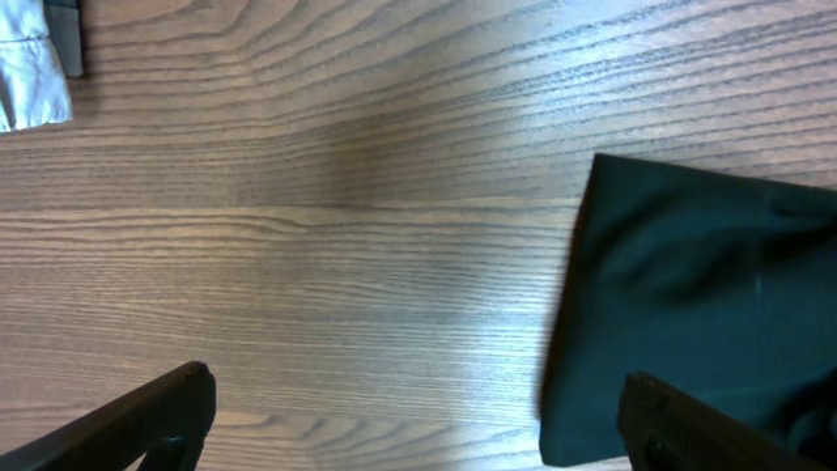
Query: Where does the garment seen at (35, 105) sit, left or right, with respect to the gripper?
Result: Going by the photo, left.
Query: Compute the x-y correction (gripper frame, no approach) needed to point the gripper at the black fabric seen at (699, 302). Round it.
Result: It's 16 cm right and 7 cm down.
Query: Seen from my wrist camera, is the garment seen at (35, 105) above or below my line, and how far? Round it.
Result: Shift 4 cm up to line up.
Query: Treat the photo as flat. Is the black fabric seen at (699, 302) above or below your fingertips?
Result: The black fabric seen at (699, 302) appears above the fingertips in the photo.
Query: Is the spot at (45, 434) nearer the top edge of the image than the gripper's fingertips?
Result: No.
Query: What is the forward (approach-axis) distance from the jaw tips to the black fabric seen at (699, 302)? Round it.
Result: About 13 cm along the axis.
